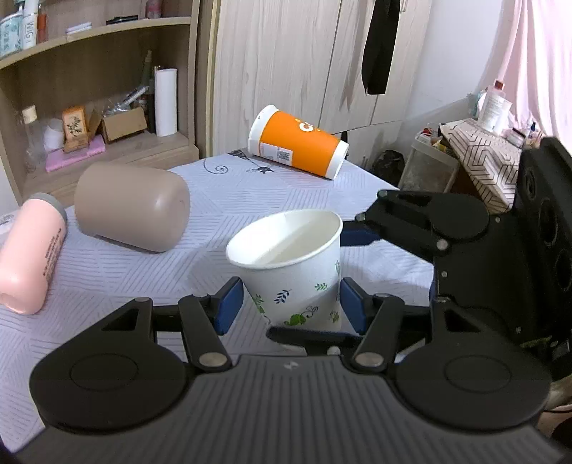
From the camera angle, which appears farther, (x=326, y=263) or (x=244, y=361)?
(x=326, y=263)

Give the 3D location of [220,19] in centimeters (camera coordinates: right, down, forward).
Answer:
(-14.3, -41.8, 42.2)

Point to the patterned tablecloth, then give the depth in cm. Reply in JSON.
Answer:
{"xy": [222, 200], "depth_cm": 31.4}

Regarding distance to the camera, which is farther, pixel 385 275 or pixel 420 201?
pixel 385 275

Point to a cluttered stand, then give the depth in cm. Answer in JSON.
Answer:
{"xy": [476, 157], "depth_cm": 55.1}

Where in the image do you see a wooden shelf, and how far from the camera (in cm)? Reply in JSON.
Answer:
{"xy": [93, 107], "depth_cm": 58.3}

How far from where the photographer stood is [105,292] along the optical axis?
18.8cm

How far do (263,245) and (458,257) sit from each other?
121mm

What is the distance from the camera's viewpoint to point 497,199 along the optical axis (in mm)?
536

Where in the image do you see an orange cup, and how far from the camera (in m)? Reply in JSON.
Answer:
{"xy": [297, 145], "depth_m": 0.363}

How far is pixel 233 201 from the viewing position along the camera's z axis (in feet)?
1.038

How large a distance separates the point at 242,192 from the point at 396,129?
1264mm

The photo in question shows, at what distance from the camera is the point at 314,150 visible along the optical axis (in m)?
0.362

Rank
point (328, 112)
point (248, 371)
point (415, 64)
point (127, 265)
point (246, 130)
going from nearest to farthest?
point (248, 371)
point (127, 265)
point (246, 130)
point (328, 112)
point (415, 64)

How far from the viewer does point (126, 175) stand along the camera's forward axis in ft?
0.670

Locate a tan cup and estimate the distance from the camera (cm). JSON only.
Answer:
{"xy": [132, 211], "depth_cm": 19.6}

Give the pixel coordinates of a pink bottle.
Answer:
[30, 257]

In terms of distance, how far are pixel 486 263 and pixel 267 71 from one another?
631 mm

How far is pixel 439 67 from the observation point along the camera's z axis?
103.3cm

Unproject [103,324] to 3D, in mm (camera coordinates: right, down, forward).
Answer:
(-61, 34, 67)

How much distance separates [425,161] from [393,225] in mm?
977

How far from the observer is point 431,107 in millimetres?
1167

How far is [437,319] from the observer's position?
0.248 feet
